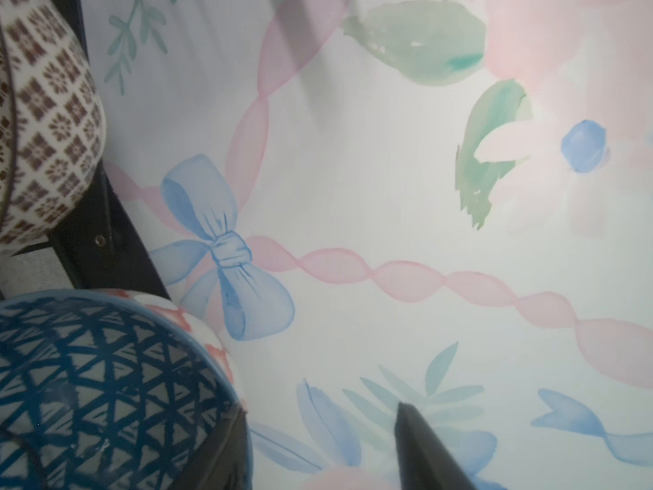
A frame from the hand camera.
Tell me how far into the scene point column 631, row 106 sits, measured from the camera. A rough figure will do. 19 cm
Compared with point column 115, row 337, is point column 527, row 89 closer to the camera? no
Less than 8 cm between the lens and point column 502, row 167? no
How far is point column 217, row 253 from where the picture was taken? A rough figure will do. 23 cm
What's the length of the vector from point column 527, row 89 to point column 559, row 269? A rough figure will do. 12 cm
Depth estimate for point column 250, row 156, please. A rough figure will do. 22 cm
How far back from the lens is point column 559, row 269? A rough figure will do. 21 cm
